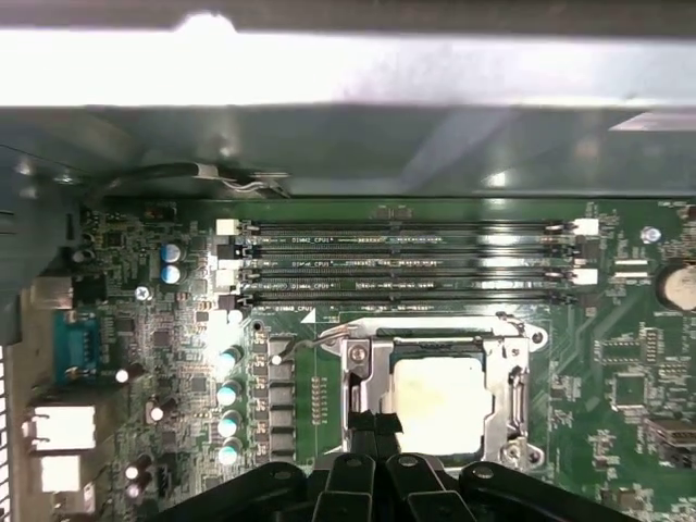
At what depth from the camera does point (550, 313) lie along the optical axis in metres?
0.199

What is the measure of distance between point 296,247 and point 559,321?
12.6cm

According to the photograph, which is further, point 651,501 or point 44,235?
point 651,501

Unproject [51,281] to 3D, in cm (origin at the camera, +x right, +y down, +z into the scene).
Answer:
(-11.6, 0.6, 16.6)

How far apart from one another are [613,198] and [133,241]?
0.722 feet

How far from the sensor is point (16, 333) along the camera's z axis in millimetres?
160

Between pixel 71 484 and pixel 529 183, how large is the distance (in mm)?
216

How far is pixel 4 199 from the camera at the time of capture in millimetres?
118

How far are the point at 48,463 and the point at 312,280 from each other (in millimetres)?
126

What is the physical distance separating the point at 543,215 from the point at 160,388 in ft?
0.627

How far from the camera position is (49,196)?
136 mm

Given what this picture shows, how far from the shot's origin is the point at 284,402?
19.4 centimetres

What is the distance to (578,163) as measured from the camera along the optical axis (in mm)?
130

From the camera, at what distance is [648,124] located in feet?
0.283

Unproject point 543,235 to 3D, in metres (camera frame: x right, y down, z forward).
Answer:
(0.088, -0.014, 0.193)

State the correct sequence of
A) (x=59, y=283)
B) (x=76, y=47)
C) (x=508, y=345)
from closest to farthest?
(x=76, y=47) < (x=59, y=283) < (x=508, y=345)

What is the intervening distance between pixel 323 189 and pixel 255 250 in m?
0.040

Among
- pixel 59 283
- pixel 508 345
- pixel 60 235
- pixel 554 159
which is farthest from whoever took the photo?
pixel 508 345

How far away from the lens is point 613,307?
199 millimetres

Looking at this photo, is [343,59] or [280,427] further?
[280,427]

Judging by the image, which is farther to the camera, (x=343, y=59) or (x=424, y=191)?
(x=424, y=191)

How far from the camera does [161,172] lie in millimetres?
135

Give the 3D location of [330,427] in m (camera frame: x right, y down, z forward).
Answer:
(-0.008, 0.074, 0.198)
